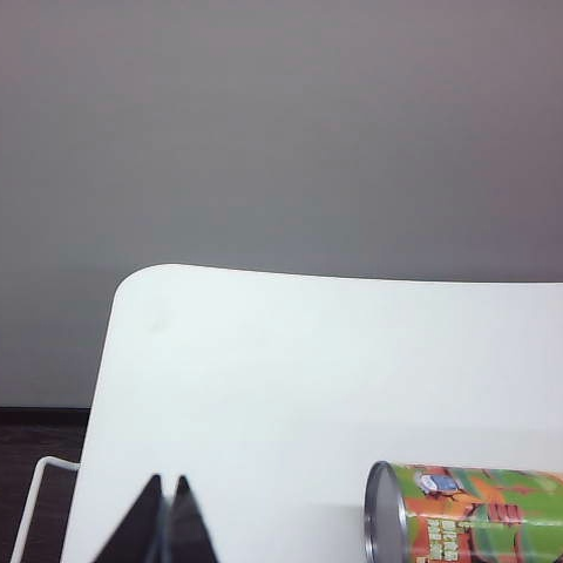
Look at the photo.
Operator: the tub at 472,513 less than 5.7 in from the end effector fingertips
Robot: No
